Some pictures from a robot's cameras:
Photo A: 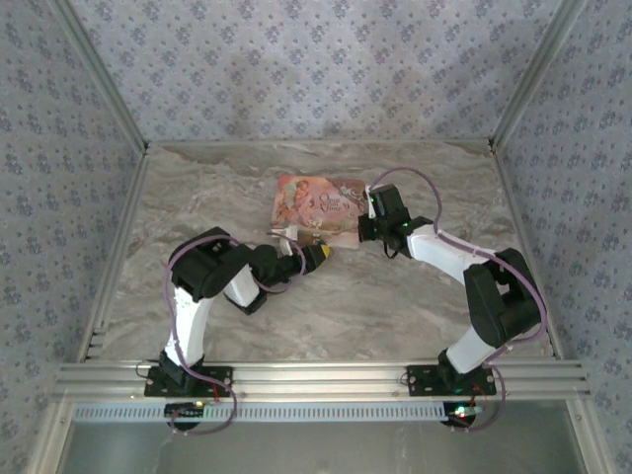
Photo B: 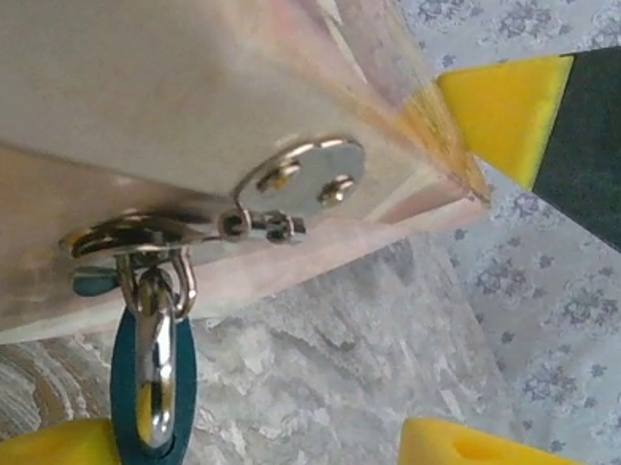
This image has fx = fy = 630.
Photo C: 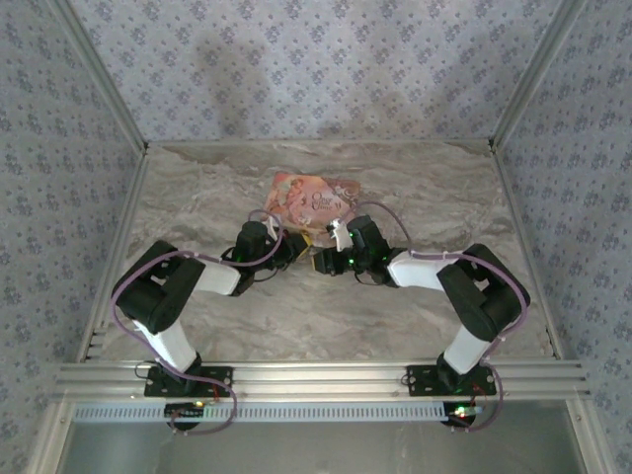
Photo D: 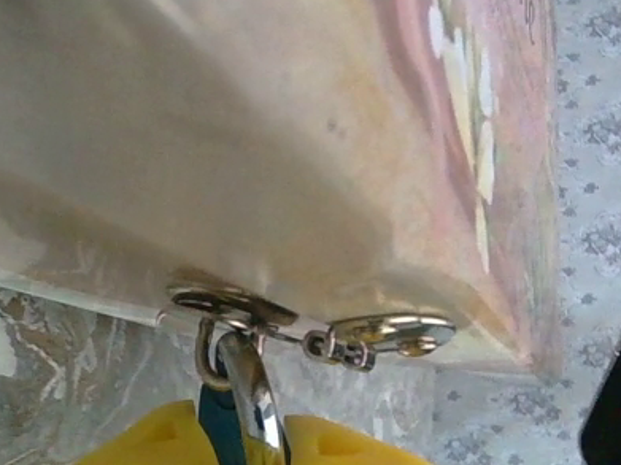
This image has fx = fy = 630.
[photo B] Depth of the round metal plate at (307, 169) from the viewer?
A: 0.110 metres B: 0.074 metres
B
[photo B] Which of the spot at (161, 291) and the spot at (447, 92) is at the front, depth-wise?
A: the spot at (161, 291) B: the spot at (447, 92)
A
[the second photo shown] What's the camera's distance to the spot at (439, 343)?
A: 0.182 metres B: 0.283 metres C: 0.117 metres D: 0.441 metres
D
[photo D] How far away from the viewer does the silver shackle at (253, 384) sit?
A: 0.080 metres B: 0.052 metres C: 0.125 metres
A
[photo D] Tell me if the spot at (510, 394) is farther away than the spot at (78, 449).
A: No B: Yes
B
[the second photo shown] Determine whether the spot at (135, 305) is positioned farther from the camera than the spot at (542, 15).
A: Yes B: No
B
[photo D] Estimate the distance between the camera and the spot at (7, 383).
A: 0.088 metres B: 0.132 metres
B
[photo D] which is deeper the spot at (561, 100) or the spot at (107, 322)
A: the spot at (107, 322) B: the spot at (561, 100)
B
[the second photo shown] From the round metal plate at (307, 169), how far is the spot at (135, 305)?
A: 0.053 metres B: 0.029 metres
B
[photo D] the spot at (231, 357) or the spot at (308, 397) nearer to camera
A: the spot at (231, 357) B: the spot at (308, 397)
A
